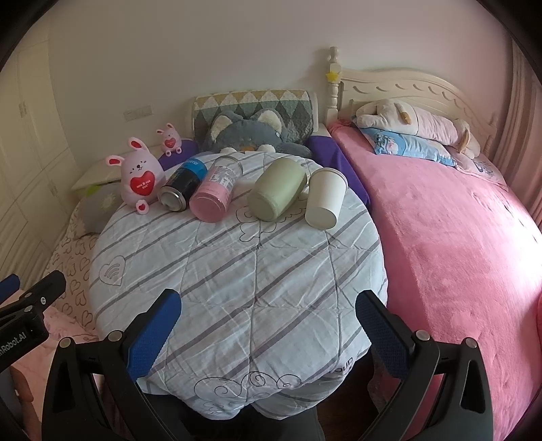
dist the white paper cup seen at (325, 198) to the striped blue-white quilt seen at (237, 271) = 0.174 metres
dist the pink plush rabbit seen at (139, 180) to the dark blue can seen at (183, 187) = 0.111 metres
dist the grey plush cat seen at (251, 136) to the pink blanket seen at (440, 237) = 0.906 metres
dist the pink tumbler seen at (217, 193) to the green cup seen at (276, 193) = 0.097 metres
dist the point at (354, 142) to the point at (137, 257) = 1.066 metres
